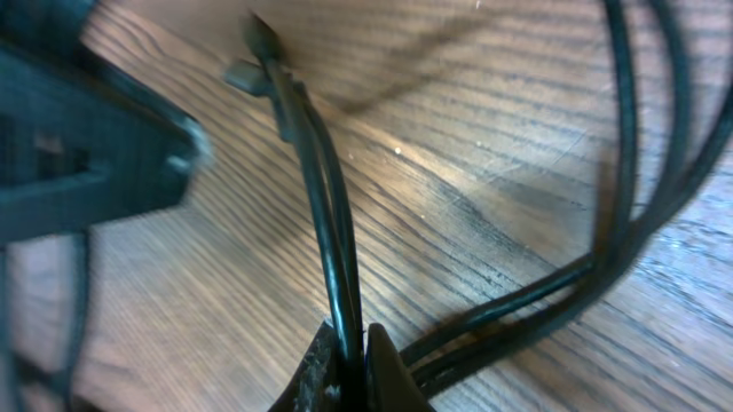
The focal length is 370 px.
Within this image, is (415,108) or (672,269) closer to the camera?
(672,269)

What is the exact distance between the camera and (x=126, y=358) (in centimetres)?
19.1

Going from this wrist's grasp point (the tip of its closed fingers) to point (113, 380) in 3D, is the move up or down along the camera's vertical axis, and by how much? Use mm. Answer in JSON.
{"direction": "down", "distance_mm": 58}

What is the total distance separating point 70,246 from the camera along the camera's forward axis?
0.743 ft

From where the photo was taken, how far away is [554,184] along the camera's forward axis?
0.11m

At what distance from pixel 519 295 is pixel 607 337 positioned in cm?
2.5

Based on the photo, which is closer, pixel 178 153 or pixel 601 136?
pixel 178 153

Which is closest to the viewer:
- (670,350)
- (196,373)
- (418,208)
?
(670,350)

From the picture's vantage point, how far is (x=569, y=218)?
11.0 centimetres

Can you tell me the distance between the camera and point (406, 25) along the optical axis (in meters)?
0.14

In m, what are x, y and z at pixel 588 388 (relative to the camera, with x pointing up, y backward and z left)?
(-0.052, -0.103, -0.063)

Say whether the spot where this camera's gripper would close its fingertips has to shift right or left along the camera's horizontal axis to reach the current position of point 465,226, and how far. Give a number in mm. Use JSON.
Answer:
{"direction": "right", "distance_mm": 34}

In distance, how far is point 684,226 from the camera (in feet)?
0.32

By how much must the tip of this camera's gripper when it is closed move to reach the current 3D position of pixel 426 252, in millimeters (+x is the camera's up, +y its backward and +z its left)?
(18, -33, -22)

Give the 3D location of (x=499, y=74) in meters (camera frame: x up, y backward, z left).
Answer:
(0.043, -0.123, -0.046)

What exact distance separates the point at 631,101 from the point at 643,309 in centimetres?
5.9

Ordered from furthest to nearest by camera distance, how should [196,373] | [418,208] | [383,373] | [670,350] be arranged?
[196,373], [418,208], [670,350], [383,373]

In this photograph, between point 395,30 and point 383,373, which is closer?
point 383,373

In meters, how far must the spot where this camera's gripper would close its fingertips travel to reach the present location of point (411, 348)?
0.04

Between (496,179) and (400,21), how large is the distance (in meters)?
0.07

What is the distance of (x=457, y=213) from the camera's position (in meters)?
0.12

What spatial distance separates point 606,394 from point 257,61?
0.594 ft

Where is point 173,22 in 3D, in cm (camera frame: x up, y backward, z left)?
(10.2, -20.7, 10.7)

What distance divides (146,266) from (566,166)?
7.78 inches

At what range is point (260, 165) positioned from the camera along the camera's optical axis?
166 mm

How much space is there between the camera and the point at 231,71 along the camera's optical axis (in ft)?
0.56
